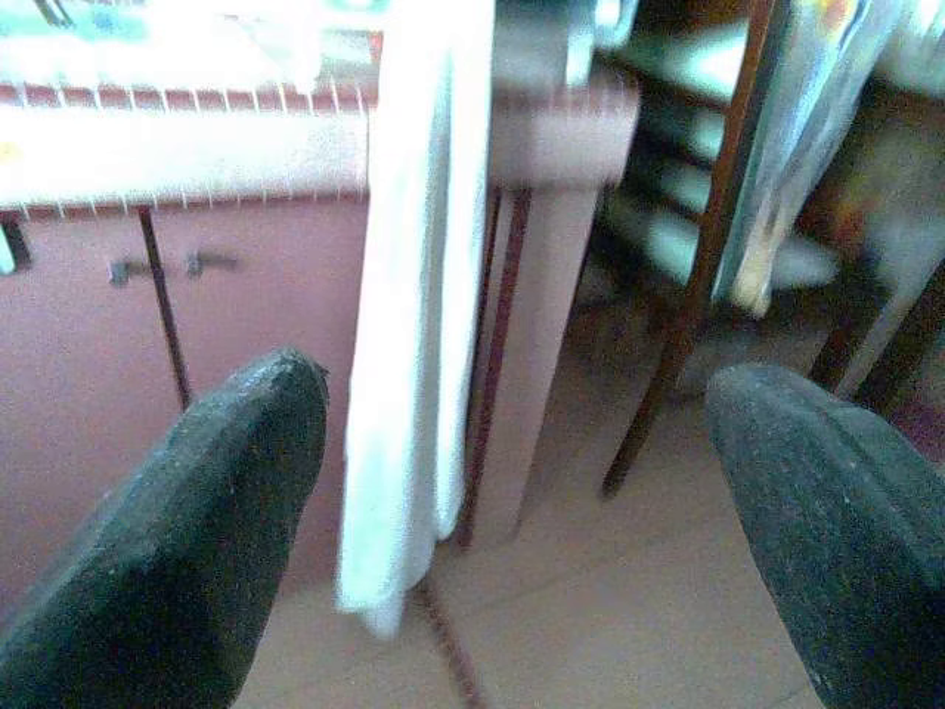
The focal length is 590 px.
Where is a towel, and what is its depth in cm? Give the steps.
Position in the image: (411, 368)
Edges: (359, 311), (474, 321)
Apparent size = sqrt((474 - 359)^2 + (321 - 311)^2) = 115 px
Physical size: about 10.8 cm
Distance from the camera = focal length * physical size / apparent size = 590 * 10.8 / 115 = 55.4 cm
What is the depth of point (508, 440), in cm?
87.0
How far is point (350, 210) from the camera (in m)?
0.552
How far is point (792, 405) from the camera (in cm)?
8.1
